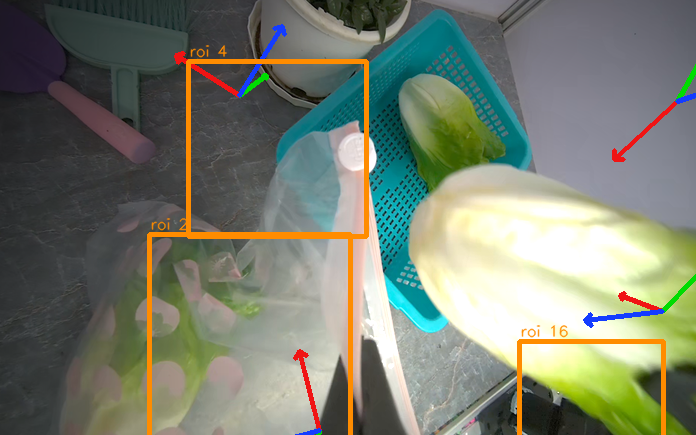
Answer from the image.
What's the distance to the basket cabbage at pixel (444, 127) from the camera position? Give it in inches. Roughly 13.6 inches.
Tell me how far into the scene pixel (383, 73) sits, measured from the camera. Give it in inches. It's about 12.5 inches away.
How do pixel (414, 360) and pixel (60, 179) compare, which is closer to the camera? Pixel (60, 179) is in front.
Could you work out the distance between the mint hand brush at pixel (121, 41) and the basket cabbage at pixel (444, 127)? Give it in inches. roughly 15.5 inches
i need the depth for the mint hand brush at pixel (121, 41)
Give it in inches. 11.0 inches.
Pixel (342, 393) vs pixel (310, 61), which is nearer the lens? That would be pixel (342, 393).
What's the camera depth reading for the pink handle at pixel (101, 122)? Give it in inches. Depth: 9.6 inches.
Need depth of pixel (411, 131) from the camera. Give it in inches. Close to 14.3 inches.
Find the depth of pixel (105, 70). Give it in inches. Looks like 10.8 inches.
